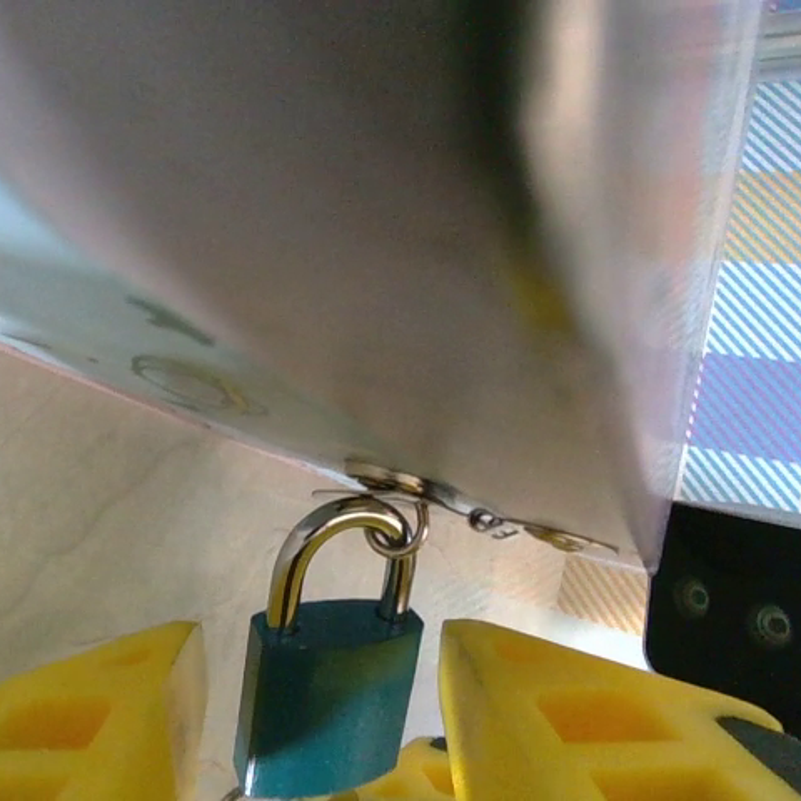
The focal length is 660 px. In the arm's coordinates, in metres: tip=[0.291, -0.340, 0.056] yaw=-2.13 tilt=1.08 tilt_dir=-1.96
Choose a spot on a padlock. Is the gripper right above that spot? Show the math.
Padlock: pixel (329, 701)
Going straight down, the gripper lands at: (321, 650)
Gap right in the image ~ -0.005 m
Gap up in the image ~ -0.003 m
Image right, in the arm's axes = (cos(yaw), sin(yaw)) = (cos(-2.13), sin(-2.13)) = (-0.531, -0.848)
Image up, in the arm's axes = (-sin(yaw), cos(yaw)) = (0.848, -0.531)
Move = gap right * image right + gap up * image up = -0.005 * (-0.531, -0.848) + (-0.003) * (0.848, -0.531) = (0.000, 0.006) m
Goal = tip + move = (0.291, -0.340) + (0.000, 0.006) = (0.291, -0.334) m
Distance to move = sqrt(0.000**2 + 0.006**2) = 0.006 m
Lined up (within 0.02 m)? 0.006 < 0.02, so yes
